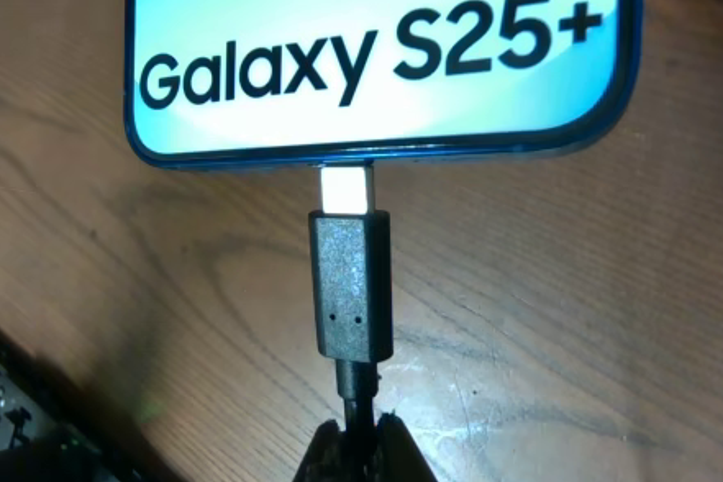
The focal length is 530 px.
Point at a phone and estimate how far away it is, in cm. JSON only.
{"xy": [315, 69], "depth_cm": 7.5}
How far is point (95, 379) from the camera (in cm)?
41.8
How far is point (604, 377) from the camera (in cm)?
26.0
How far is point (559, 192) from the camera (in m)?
0.269
